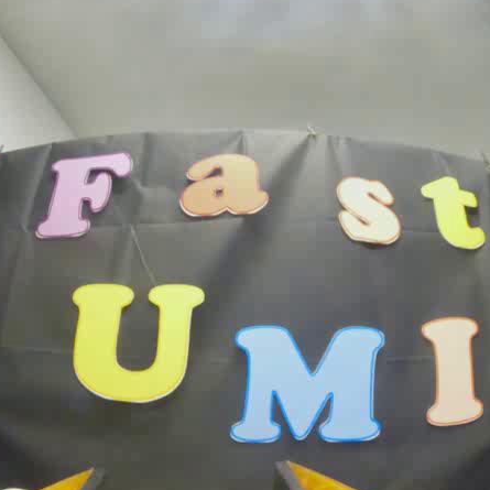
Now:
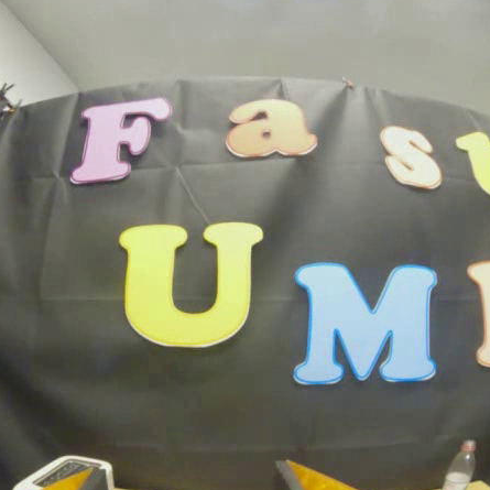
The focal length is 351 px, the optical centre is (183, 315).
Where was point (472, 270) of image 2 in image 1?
[427, 328]
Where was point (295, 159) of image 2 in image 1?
[245, 218]
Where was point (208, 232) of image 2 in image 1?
[153, 294]
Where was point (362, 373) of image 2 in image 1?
[300, 433]
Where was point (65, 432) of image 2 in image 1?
[19, 467]
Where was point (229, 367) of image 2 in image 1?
[168, 421]
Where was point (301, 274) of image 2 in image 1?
[241, 336]
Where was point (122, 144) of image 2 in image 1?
[84, 200]
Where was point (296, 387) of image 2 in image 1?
[233, 443]
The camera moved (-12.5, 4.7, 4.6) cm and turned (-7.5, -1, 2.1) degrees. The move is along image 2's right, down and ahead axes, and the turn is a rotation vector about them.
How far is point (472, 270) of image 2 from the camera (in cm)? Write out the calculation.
Match in image 1: (427, 328)
Lens distortion: too large to triangulate
Depth by eye ≈ 70.1 cm
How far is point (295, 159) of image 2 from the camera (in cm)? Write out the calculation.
Match in image 1: (245, 218)
Lens distortion: too large to triangulate
Depth by eye ≈ 82.7 cm
